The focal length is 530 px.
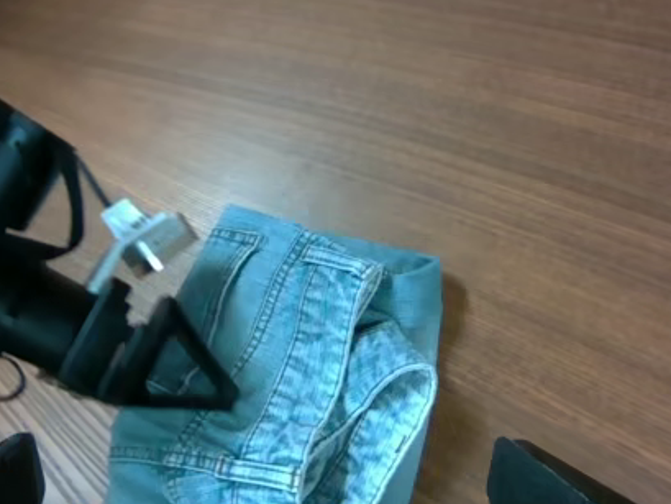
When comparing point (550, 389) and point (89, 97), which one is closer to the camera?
point (550, 389)

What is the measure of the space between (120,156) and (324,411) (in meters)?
0.356

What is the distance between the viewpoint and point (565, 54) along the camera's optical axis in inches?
17.63

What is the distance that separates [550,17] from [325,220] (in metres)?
0.253

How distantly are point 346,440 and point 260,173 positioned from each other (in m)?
0.252

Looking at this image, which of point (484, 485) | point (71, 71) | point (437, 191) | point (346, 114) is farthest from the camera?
point (71, 71)

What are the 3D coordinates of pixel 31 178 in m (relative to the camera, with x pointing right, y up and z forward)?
(-0.160, 0.039, 0.265)

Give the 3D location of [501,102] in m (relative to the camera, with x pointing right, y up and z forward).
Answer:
(0.130, 0.119, 0.444)

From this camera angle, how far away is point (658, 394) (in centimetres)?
33.4

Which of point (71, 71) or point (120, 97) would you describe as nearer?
point (120, 97)

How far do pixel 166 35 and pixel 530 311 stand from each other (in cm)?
47.4

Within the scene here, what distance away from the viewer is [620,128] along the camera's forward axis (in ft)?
1.347

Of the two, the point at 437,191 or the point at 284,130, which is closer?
the point at 437,191

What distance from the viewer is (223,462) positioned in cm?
29.2

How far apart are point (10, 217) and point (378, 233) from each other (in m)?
0.256

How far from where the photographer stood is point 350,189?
44.2cm

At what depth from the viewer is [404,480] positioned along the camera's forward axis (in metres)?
0.313

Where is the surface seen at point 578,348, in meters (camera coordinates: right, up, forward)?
(0.153, -0.062, 0.355)

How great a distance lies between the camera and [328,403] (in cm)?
30.9

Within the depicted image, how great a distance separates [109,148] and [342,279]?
12.99 inches

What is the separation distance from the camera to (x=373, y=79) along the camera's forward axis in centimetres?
48.4

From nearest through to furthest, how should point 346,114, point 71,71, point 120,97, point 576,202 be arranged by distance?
1. point 576,202
2. point 346,114
3. point 120,97
4. point 71,71

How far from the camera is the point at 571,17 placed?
1.512ft
